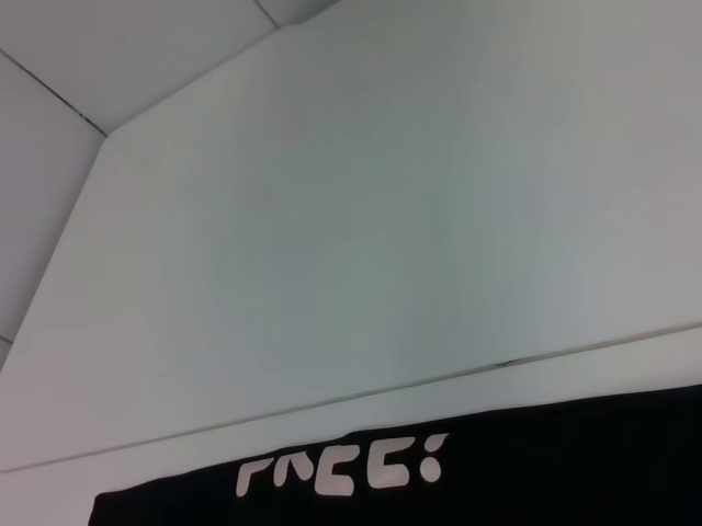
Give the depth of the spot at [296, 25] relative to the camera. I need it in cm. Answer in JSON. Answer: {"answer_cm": 90.9}
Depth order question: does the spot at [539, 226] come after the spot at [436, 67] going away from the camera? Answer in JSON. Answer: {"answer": false}
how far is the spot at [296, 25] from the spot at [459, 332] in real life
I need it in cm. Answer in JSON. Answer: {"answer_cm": 60.8}
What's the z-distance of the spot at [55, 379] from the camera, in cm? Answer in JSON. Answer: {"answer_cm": 77.7}
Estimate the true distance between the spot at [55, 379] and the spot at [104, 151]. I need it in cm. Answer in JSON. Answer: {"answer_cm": 46.6}
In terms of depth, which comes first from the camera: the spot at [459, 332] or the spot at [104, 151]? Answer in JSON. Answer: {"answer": "spot at [459, 332]"}
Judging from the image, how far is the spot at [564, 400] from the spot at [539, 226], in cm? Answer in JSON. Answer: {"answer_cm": 13.2}
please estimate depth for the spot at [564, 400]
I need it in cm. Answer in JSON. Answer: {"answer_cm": 38.0}
